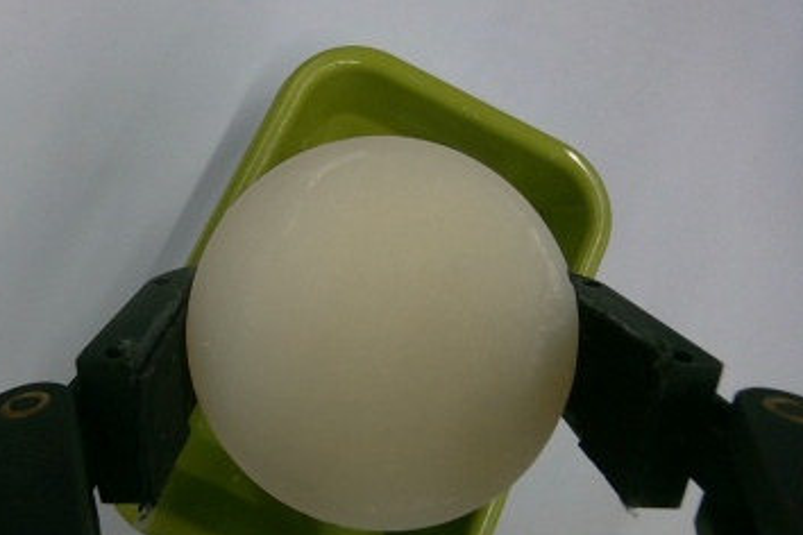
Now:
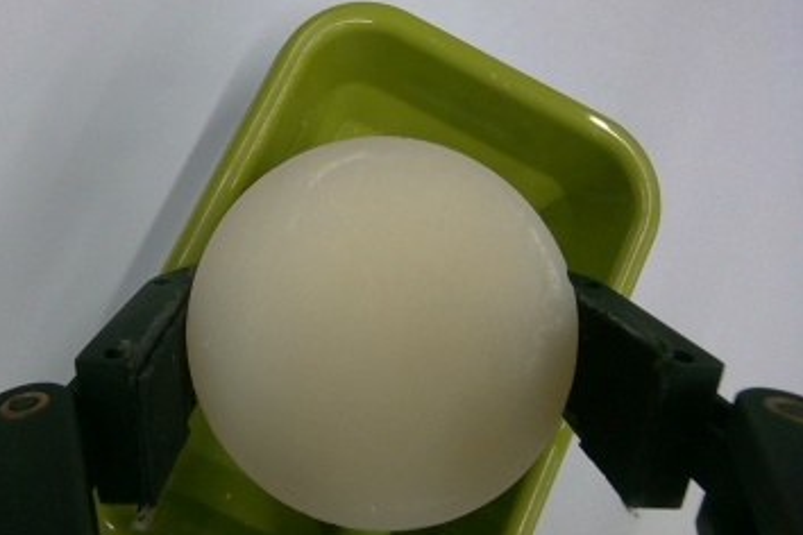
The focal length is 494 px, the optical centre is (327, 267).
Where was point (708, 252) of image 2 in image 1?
[665, 261]
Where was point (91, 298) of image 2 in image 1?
[113, 302]
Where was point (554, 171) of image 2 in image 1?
[521, 187]
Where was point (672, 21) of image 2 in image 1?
[626, 58]
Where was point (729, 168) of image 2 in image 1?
[680, 186]
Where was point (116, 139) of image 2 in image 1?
[136, 161]
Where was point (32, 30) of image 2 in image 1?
[63, 67]
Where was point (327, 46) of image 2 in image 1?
[323, 82]
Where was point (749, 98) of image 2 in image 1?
[695, 125]
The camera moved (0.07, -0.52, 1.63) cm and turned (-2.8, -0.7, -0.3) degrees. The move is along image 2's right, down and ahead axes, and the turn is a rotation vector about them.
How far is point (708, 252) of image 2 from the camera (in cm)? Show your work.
Match in image 1: (665, 261)
Lens distortion: small
Without the rotation = (665, 261) rotated by (2.8, 0.7, 0.3) degrees = (675, 238)
Disparity in x = 675 - 708 = -33 px
Pixels from centre = 675 - 327 = 348 px
Depth = (focal length * move right - pixels from centre * move ahead) / disparity = (494 * 0.07 - 348 * 1.63) / (-33) = (34.58 - 567.24) / (-33) = -532.66 / (-33) = 16.1 cm
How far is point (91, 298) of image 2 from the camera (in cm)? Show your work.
Match in image 1: (113, 302)
Lens distortion: small
Without the rotation = (113, 302) rotated by (2.8, 0.7, 0.3) degrees = (120, 277)
Disparity in x = 120 - 91 = 29 px
Pixels from centre = 120 - 327 = -207 px
Depth = (focal length * move right - pixels from centre * move ahead) / disparity = (494 * 0.07 - (-207) * 1.63) / 29 = (34.58 - (-337.41)) / 29 = 371.99 / 29 = 12.8 cm
